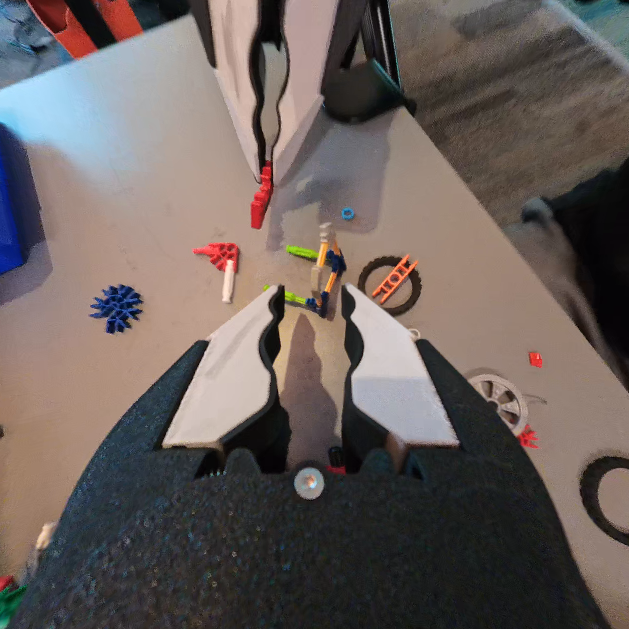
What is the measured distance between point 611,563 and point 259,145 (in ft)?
1.047

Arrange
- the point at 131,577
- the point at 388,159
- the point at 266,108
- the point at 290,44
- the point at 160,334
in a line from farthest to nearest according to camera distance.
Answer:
the point at 266,108
the point at 388,159
the point at 160,334
the point at 290,44
the point at 131,577

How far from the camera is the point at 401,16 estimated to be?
4.273ft

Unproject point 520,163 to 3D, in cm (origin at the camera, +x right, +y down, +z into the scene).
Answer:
(80.9, -59.2, 103.8)

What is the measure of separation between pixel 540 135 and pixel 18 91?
5.037 feet

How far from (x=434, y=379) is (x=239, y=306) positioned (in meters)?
0.154

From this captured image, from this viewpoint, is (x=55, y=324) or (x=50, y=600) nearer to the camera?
(x=50, y=600)

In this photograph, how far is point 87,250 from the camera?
8.69 inches

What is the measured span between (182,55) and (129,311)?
0.279m

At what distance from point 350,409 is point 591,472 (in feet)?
0.609

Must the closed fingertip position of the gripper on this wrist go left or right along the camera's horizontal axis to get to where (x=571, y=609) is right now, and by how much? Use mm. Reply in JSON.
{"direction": "right", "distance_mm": 39}

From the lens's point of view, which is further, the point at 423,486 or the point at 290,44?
the point at 290,44

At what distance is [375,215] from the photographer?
0.212 m

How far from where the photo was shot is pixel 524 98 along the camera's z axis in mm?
1120

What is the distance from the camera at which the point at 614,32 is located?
3.895 feet

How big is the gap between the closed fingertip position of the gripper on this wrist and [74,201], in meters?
0.244

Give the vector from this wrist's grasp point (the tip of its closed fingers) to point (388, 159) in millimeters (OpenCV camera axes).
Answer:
(63, -117, 74)

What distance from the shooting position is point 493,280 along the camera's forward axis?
191mm

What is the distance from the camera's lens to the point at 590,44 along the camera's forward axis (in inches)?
46.39

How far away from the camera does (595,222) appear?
0.247 m

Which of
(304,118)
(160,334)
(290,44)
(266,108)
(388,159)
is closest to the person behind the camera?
(290,44)

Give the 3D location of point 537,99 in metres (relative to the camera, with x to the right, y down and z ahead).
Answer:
(0.942, -0.910, 1.115)

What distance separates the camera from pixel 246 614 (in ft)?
0.122

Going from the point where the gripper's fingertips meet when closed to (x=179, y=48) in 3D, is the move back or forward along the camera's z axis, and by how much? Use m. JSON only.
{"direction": "forward", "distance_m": 0.127}

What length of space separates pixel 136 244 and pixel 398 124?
0.816ft

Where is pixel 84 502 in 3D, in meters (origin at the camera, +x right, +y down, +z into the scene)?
(-0.045, 0.037, 0.052)
